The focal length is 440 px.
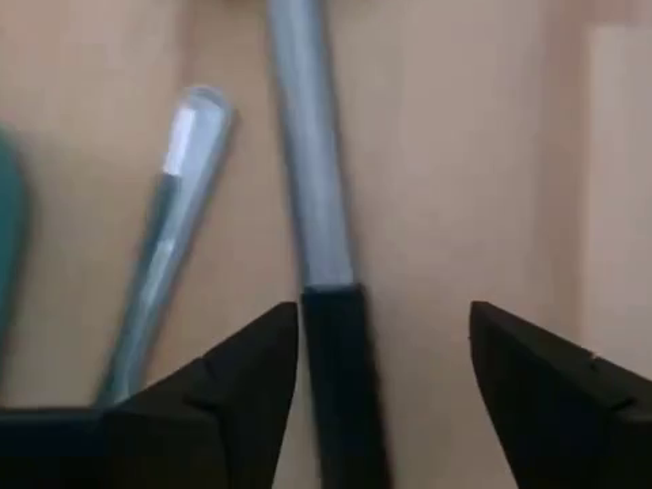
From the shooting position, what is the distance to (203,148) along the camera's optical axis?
0.151m

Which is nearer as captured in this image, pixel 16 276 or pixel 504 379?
pixel 504 379

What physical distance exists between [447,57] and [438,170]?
4.1 centimetres

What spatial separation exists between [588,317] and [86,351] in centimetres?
15.6

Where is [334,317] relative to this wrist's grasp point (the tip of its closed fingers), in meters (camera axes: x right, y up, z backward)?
(-0.012, -0.001, -0.021)

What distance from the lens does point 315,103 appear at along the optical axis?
0.470 feet

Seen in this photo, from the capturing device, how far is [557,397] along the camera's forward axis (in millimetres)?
66

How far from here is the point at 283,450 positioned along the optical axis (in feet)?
0.424

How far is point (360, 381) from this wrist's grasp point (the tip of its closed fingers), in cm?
2.6

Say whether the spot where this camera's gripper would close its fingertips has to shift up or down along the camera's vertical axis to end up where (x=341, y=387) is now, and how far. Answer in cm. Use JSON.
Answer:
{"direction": "down", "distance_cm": 2.1}

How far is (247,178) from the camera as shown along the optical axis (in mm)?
147

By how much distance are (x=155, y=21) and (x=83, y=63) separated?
3.2 cm

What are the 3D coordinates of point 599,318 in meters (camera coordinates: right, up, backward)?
(0.081, -0.022, -0.125)

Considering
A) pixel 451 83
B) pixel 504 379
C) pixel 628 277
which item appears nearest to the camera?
pixel 504 379

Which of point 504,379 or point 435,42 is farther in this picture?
point 435,42

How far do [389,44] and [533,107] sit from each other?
5.3cm

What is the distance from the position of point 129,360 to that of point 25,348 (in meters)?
0.036

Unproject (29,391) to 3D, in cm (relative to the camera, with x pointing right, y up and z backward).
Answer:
(-9.7, -4.8, -14.6)

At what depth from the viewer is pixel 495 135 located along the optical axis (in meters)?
0.140

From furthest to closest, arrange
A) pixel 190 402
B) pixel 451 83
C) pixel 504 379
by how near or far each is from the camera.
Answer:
pixel 451 83, pixel 504 379, pixel 190 402

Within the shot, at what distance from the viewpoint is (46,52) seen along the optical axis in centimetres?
17.4

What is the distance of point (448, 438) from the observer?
12.2 centimetres

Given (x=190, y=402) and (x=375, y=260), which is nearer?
(x=190, y=402)

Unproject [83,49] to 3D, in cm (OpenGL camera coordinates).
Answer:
(-9.2, 7.5, -17.1)

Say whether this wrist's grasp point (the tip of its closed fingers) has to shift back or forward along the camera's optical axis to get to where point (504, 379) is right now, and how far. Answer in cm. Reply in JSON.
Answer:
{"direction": "back", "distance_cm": 2.5}

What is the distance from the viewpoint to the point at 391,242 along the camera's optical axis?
0.446ft

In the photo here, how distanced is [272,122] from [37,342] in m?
0.105
